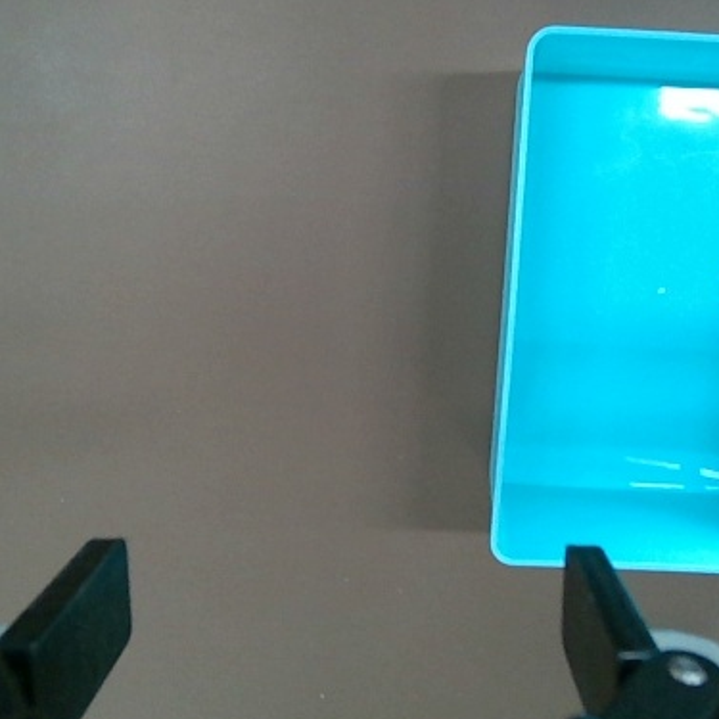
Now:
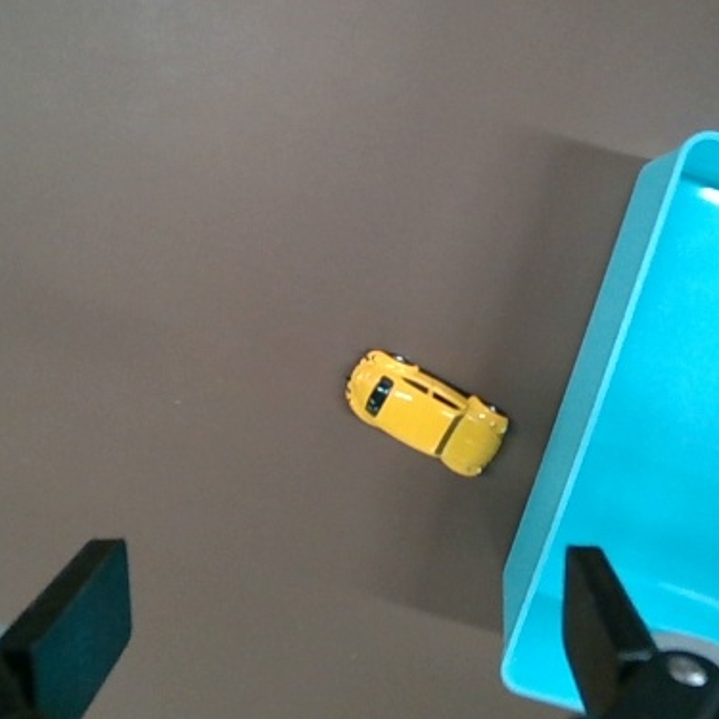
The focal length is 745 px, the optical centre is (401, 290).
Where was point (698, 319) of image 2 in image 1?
[604, 204]
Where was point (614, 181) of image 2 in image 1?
[495, 100]
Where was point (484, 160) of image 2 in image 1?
[374, 112]
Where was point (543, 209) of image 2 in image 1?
[439, 143]
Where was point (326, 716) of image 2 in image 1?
[373, 646]
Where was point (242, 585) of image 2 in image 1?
[266, 549]
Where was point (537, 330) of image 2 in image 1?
[464, 252]
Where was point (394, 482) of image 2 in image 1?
[374, 421]
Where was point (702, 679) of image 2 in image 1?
on the gripper
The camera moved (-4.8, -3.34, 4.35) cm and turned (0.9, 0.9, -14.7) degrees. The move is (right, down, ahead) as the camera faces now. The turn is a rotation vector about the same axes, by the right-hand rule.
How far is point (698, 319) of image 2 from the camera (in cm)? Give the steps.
In image 1: (604, 204)
Lens distortion: small
With the camera's turn undone = (604, 204) rotated by (-0.9, -0.9, 14.7) degrees = (605, 269)
Parallax in x = 605 − 698 = -93 px
Pixels from centre = 605 − 401 = 204 px
Depth = (focal length × move right − pixels from centre × move ahead) ÷ parallax = (745 × (-4.8) − 204 × 4.35) ÷ (-93) = (-3576 − 887.4) ÷ (-93) = -4463.4 ÷ (-93) = 48.0 cm
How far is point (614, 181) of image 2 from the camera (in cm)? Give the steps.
In image 1: (495, 100)
Lens distortion: small
With the camera's turn undone = (495, 100) rotated by (-0.9, -0.9, 14.7) degrees = (526, 141)
Parallax in x = 526 − 614 = -88 px
Pixels from centre = 526 − 401 = 125 px
Depth = (focal length × move right − pixels from centre × move ahead) ÷ parallax = (745 × (-4.8) − 125 × 4.35) ÷ (-88) = (-3576 − 543.75) ÷ (-88) = -4119.75 ÷ (-88) = 46.8 cm
